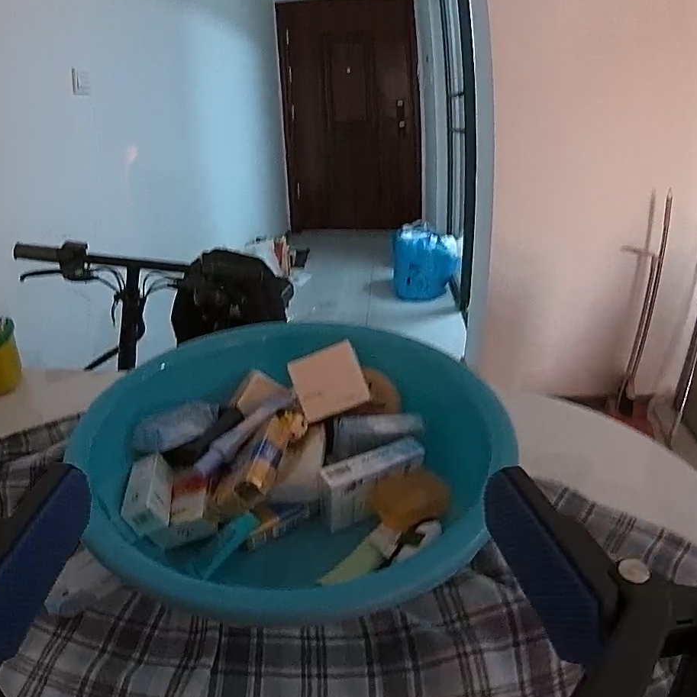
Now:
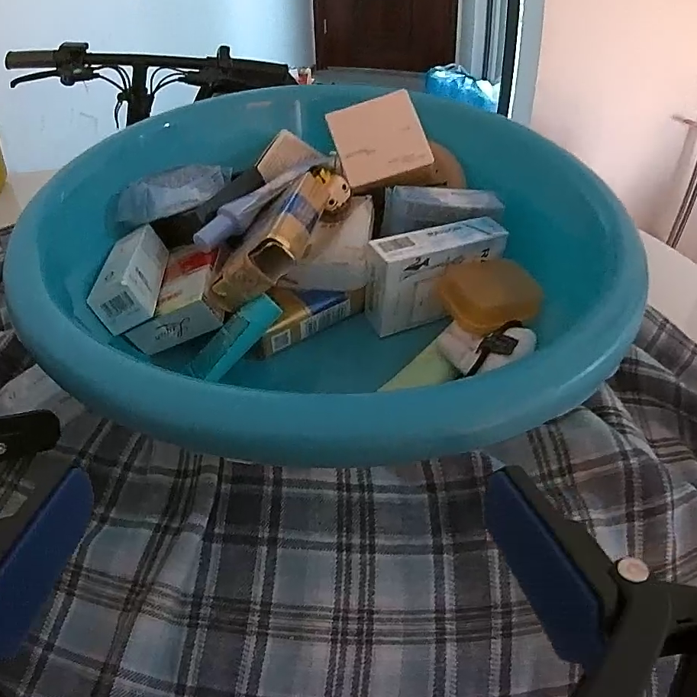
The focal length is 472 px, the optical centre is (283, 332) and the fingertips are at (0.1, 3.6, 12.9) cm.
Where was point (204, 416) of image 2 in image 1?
[208, 601]
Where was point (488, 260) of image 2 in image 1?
[410, 472]
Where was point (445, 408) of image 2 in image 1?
[369, 589]
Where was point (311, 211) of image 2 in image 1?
[277, 451]
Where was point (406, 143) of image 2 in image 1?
[349, 385]
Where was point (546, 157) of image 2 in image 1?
[459, 380]
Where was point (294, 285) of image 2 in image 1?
[267, 500]
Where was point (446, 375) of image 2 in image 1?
[375, 562]
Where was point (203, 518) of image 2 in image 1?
[210, 660]
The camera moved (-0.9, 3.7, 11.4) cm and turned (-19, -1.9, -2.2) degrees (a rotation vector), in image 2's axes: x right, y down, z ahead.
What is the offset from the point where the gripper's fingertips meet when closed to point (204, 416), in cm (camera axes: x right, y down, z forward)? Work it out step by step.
In image 1: (208, 601)
Lens distortion: too large to triangulate
Depth ≈ 12.7 cm
Right of the camera = (x - centre x) * depth / focal length = (204 - 283) * 12.7 / 472 = -2.1 cm
Down from the camera = (y - centre y) * depth / focal length = (416 - 332) * 12.7 / 472 = 2.3 cm
From the fingertips = (right, down, depth) - fingertips = (-2.1, 2.3, 12.7) - (0.1, 3.6, 12.9) = (-2.2, -1.3, -0.2) cm
Would the fingertips close on that exact spot? maybe
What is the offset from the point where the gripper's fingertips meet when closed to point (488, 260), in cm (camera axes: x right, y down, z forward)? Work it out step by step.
In image 1: (410, 472)
Lens distortion: too large to triangulate
Depth ≈ 25.6 cm
Right of the camera ≈ 12.1 cm
Down from the camera ≈ -4.2 cm
From the fingertips = (right, down, depth) - fingertips = (12.1, -4.2, 25.6) - (0.1, 3.6, 12.9) = (12.0, -7.8, 12.7) cm
Would the fingertips close on that exact spot? no
